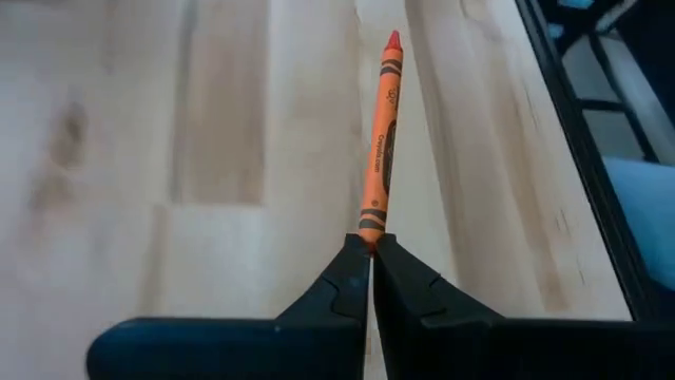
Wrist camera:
Of the spot at (x=273, y=54) and the spot at (x=374, y=163), the one sitting further away is the spot at (x=273, y=54).
Of the orange crayon at (x=381, y=137) and the spot at (x=475, y=156), the one sitting further away is the spot at (x=475, y=156).
Of the spot at (x=119, y=259) and the spot at (x=281, y=124), the one sitting further away is the spot at (x=281, y=124).
Of the spot at (x=16, y=223) and the spot at (x=494, y=164), the one sitting further away is the spot at (x=494, y=164).
Going straight from the spot at (x=16, y=223) to the spot at (x=281, y=124) covers 11.0 cm.
